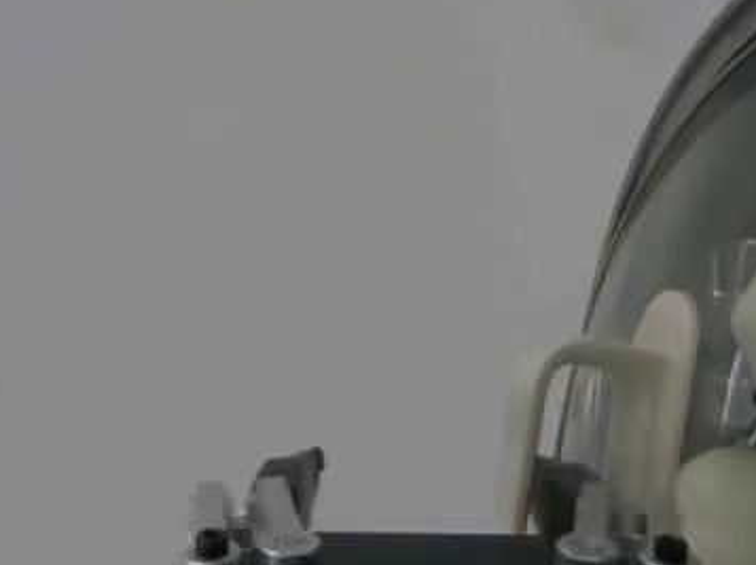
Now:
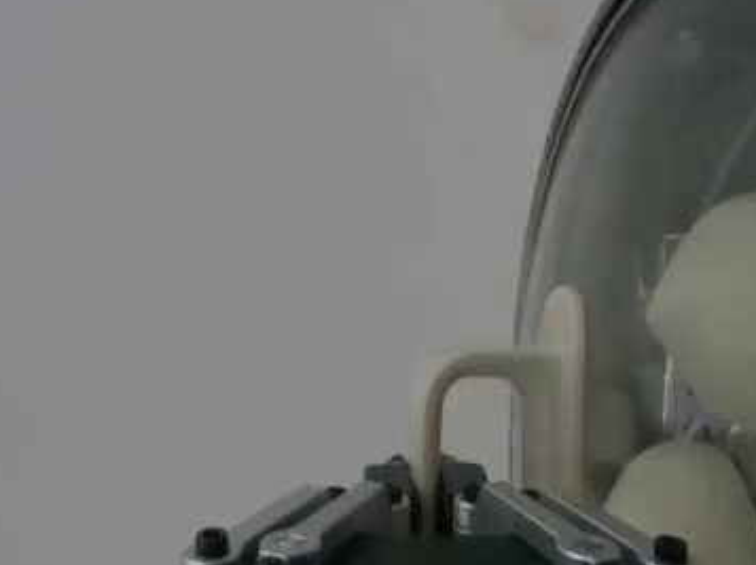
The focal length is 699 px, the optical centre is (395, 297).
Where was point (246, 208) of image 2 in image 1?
[311, 181]
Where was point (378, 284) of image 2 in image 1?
[434, 266]
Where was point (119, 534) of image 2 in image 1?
[165, 486]
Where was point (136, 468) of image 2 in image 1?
[186, 425]
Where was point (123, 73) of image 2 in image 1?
[201, 38]
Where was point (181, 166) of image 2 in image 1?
[250, 134]
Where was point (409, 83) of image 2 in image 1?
[481, 69]
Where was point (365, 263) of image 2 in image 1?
[423, 244]
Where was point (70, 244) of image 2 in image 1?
[138, 202]
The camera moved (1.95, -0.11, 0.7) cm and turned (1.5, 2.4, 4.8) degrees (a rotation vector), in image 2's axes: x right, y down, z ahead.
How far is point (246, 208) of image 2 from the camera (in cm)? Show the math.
Same point in image 1: (311, 181)
Lens distortion: small
Corrected for the turn = (311, 181) rotated by (-1.5, -2.4, -4.8) degrees = (273, 208)
Parallax in x = 273 - 246 = 27 px
Pixels from centre = 273 - 395 = -122 px
Depth = (focal length × move right - pixels from centre × move ahead) / parallax = (699 × 1.95 - (-122) × 0.7) / 27 = (1363.05 - (-85.4)) / 27 = 1448.45 / 27 = 53.6 cm
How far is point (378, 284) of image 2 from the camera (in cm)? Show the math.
Same point in image 1: (434, 266)
Lens distortion: small
Corrected for the turn = (434, 266) rotated by (-1.5, -2.4, -4.8) degrees = (403, 282)
Parallax in x = 403 - 378 = 25 px
Pixels from centre = 403 - 395 = 8 px
Depth = (focal length × move right - pixels from centre × move ahead) / parallax = (699 × 1.95 - 8 × 0.7) / 25 = (1363.05 - 5.6) / 25 = 1357.45 / 25 = 54.3 cm
